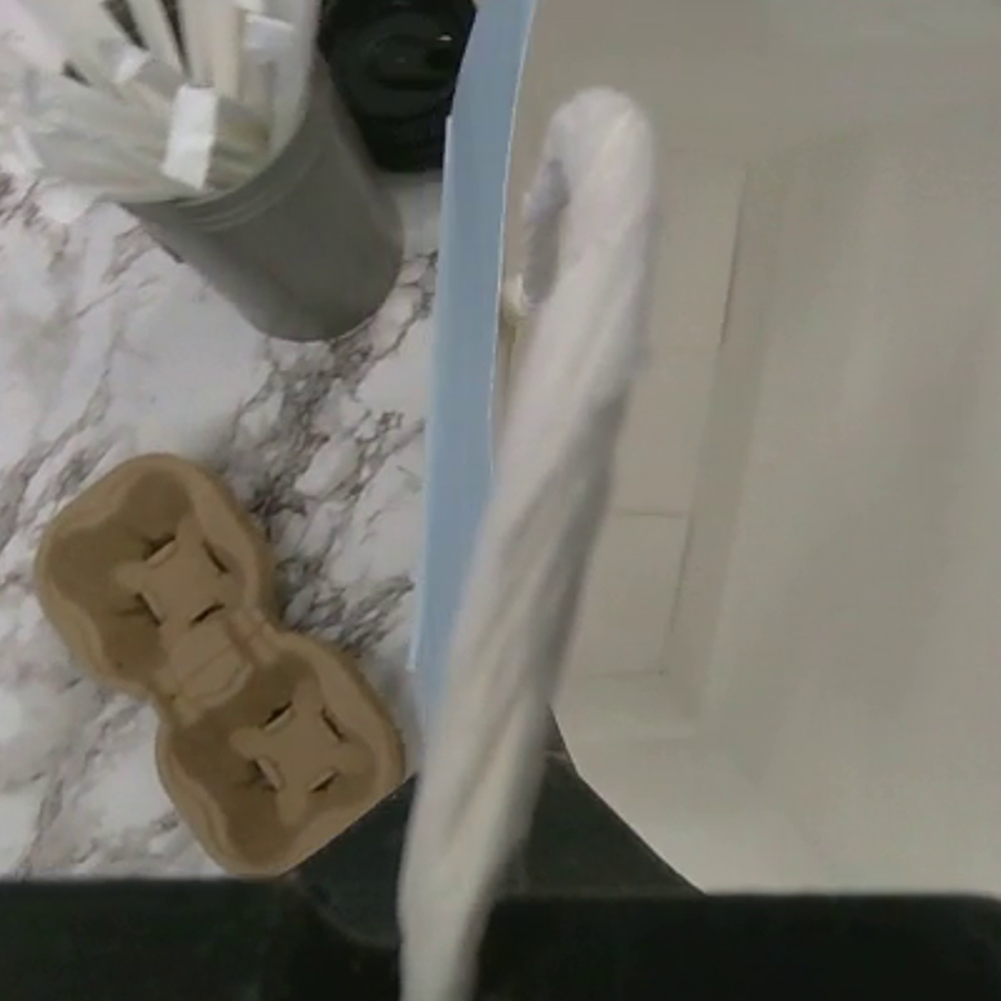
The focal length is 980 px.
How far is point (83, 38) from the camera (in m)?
0.388
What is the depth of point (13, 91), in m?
0.319
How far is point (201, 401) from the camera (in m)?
0.541
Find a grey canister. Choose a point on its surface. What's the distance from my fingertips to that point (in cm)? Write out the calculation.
Where the fingertips would meet: at (510, 718), depth ≈ 14.9 cm
Grey canister: at (299, 246), depth ≈ 44.5 cm
Forward = object depth − fingertip depth = 44.5 − 14.9 = 29.6 cm
Right of the fingertips ≈ -10.9 cm
Down from the fingertips ≈ -17.7 cm
Distance = √(forward² + right² + down²) = √(29.6² + (-10.9)² + (-17.7)²) = 36.2 cm
